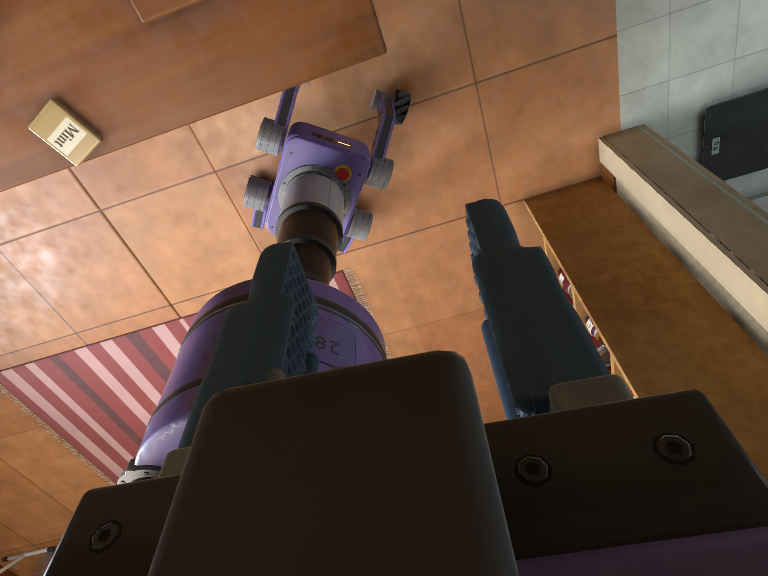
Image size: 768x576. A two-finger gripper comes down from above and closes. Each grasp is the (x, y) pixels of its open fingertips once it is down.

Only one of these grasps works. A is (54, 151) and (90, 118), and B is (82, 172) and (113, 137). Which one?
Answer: A

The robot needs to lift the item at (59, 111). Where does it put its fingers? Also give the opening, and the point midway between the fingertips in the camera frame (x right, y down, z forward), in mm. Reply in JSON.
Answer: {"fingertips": [[52, 150], [84, 113]], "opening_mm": 90, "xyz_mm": [-494, -244, 784]}

